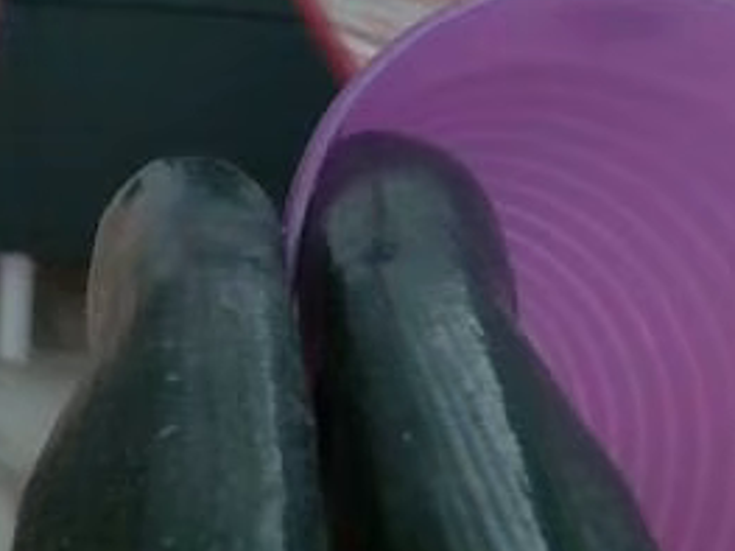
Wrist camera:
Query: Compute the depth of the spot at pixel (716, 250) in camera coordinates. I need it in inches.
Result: approx. 5.4 inches
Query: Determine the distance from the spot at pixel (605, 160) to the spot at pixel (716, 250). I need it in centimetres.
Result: approx. 1.6 centimetres
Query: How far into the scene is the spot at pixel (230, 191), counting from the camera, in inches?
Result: approx. 3.5 inches
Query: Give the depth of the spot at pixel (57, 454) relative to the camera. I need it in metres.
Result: approx. 0.066 metres
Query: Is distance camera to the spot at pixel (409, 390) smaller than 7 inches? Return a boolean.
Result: true
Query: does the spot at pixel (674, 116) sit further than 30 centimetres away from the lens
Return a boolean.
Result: false
